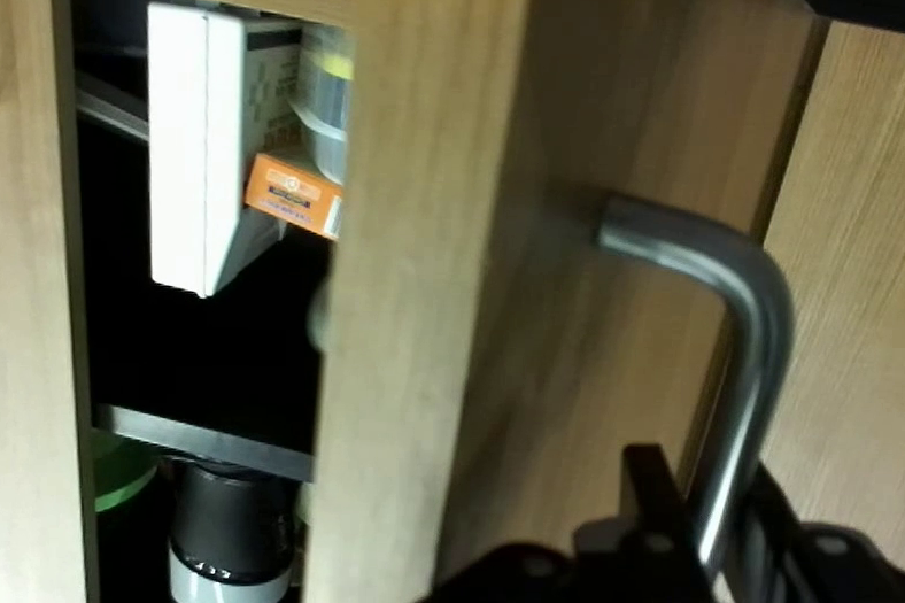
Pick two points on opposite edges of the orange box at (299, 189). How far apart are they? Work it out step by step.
True span: about 4.6 cm
Opposite edges: (286, 221), (311, 162)
Span in pixels = sqrt((311 - 286)^2 + (221 - 162)^2) = 64 px
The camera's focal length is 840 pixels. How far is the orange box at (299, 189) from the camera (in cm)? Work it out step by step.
Distance from the camera = focal length * true span / span in pixels = 840 * 4.6 / 64 = 60.4 cm
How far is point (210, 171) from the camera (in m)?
0.591
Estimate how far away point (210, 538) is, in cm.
71.2
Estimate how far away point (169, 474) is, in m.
0.821
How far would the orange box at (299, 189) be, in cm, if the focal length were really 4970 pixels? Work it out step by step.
Distance from the camera = focal length * true span / span in pixels = 4970 * 4.6 / 64 = 357.2 cm
